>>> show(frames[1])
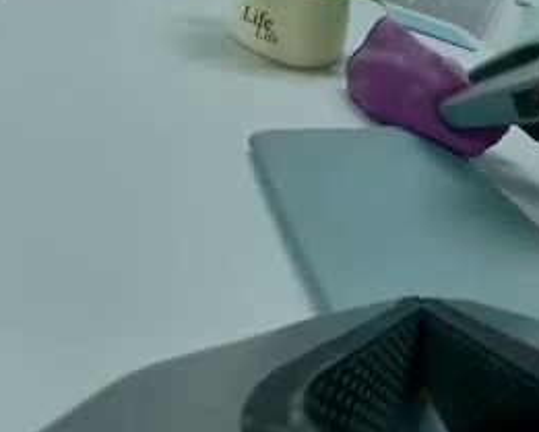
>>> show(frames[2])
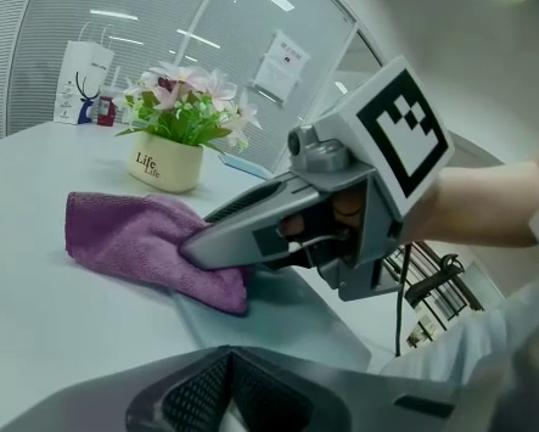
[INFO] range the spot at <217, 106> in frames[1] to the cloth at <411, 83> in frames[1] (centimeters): 14.3
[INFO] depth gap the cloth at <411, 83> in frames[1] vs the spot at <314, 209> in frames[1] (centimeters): 4.0
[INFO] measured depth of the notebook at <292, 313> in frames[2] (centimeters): 16.0
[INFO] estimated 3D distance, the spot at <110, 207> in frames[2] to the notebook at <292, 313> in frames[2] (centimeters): 17.9
